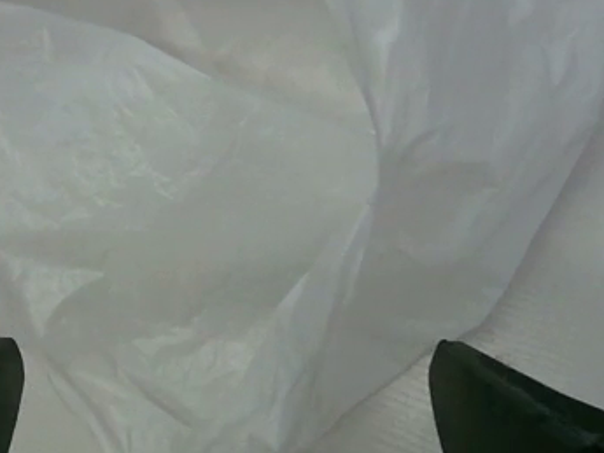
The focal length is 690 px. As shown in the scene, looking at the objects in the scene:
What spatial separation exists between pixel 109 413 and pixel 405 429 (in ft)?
0.395

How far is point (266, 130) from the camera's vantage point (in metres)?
0.298

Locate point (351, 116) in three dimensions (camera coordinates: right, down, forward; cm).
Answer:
(2.0, -4.7, 30.2)

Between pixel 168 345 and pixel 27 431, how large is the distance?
0.073 metres

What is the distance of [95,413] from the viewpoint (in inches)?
11.03

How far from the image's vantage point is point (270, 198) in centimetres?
29.0

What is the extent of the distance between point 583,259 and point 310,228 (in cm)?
10.3

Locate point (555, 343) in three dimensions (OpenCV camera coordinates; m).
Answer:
(0.092, 0.043, 0.261)

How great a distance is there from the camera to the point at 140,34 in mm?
337

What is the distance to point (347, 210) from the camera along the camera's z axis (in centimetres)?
28.6

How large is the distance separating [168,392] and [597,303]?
0.167 metres

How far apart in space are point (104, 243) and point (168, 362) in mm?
59

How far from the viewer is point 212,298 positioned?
0.284 meters

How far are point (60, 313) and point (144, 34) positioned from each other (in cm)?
14.3

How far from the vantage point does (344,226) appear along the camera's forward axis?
284 mm

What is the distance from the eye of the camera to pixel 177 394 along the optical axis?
10.84 inches

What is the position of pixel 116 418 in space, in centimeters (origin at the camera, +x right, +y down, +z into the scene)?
(-7.7, 8.0, 27.8)

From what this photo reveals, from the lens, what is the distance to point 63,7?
350mm
